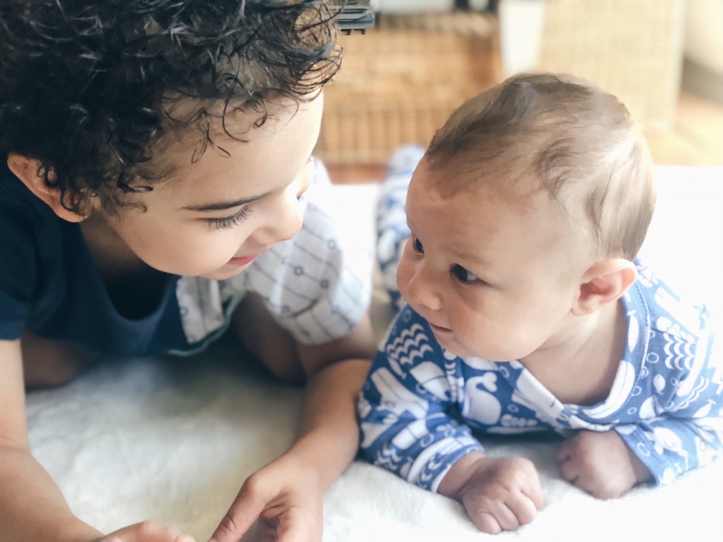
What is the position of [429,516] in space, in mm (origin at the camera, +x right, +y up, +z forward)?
(57, -208, 587)

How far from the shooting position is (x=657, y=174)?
58 centimetres

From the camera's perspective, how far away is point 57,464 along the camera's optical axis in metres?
0.67

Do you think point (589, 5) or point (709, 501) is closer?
point (709, 501)

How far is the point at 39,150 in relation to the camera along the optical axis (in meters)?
0.48

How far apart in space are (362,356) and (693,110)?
145cm

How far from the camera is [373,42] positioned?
65.9 inches

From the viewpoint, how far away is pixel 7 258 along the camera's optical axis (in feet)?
2.02

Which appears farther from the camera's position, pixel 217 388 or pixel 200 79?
pixel 217 388

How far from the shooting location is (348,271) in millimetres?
721

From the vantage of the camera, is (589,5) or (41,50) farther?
(589,5)

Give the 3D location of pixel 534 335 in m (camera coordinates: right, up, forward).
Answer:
(0.13, -0.05, 0.54)

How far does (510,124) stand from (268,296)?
1.10 ft

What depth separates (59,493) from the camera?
0.58m

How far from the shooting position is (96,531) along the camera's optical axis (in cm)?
53

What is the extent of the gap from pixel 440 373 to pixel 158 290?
0.30 metres

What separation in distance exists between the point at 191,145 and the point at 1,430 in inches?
12.6

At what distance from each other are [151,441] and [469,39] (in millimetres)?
1293

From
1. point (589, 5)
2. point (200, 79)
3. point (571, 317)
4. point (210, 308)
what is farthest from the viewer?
point (589, 5)

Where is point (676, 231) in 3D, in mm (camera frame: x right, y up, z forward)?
(426, 53, 937)

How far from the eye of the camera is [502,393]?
0.63 metres

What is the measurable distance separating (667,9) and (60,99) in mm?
1585

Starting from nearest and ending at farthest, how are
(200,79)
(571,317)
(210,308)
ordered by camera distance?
(200,79) → (571,317) → (210,308)
